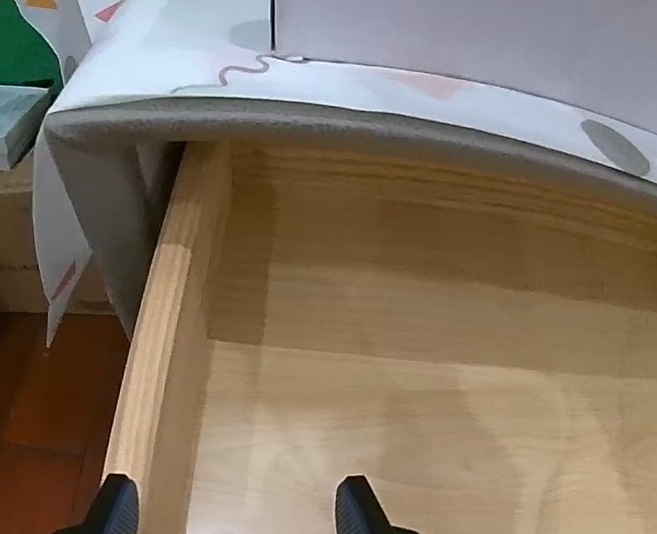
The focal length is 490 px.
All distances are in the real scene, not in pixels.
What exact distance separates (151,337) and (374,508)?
0.102 m

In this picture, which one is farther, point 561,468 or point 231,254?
point 231,254

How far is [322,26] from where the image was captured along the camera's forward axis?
0.512ft

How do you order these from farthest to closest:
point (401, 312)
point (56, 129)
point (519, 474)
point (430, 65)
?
point (401, 312), point (519, 474), point (430, 65), point (56, 129)

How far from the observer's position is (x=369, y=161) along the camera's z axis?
30.0 centimetres

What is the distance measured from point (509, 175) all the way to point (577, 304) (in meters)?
0.181

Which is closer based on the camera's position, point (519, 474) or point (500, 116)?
point (500, 116)

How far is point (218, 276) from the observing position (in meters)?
0.267

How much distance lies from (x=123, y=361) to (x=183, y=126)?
482 millimetres

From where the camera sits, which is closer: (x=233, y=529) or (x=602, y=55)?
(x=602, y=55)

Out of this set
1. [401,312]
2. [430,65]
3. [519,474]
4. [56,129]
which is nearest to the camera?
[56,129]

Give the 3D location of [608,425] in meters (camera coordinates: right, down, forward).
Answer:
(0.171, 0.083, 0.245)

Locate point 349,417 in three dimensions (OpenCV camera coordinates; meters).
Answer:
(0.011, 0.072, 0.229)

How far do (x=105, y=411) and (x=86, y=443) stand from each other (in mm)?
46

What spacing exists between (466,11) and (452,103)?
0.117ft

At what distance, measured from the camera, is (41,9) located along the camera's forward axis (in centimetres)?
34.6

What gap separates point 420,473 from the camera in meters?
0.216

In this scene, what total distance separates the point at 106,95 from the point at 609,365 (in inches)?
11.96

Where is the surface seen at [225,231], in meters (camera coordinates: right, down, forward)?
(-0.060, -0.022, 0.285)

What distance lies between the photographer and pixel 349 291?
27.4cm

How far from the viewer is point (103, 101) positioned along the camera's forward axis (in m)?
0.142

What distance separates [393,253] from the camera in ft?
0.969

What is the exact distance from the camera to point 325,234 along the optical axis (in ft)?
0.975
